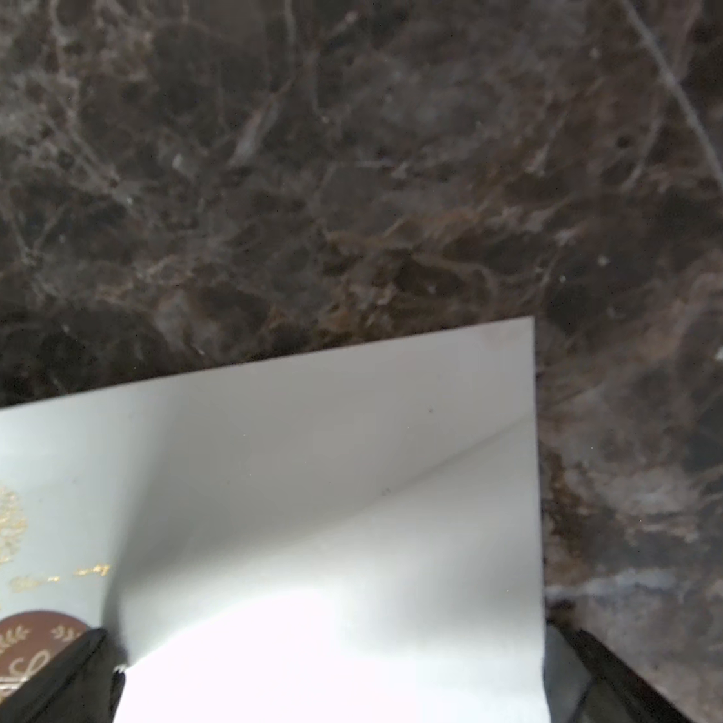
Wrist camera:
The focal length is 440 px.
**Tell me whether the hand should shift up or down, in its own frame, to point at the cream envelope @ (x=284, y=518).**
up

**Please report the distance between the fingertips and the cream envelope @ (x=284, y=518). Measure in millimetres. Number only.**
28

